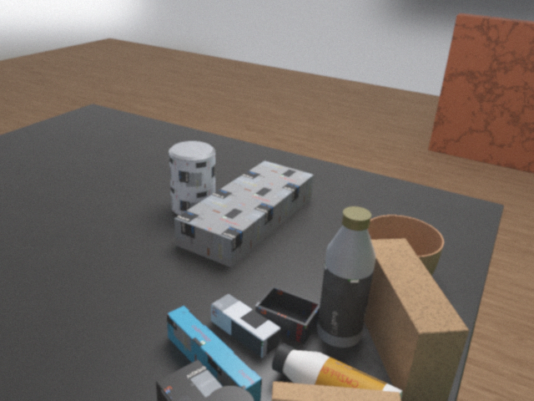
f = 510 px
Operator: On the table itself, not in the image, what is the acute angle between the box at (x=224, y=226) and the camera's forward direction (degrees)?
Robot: 29°
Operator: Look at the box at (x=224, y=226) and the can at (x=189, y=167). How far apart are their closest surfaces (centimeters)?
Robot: 1.1 cm
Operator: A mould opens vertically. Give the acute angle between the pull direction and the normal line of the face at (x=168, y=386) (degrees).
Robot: 0°
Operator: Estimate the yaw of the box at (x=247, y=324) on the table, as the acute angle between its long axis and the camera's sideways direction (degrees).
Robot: 42°
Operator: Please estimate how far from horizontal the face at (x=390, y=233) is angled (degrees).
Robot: 84°
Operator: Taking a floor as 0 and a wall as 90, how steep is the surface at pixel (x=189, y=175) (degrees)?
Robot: 90°
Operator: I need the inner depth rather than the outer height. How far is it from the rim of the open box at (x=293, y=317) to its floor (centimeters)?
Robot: 2.6 cm
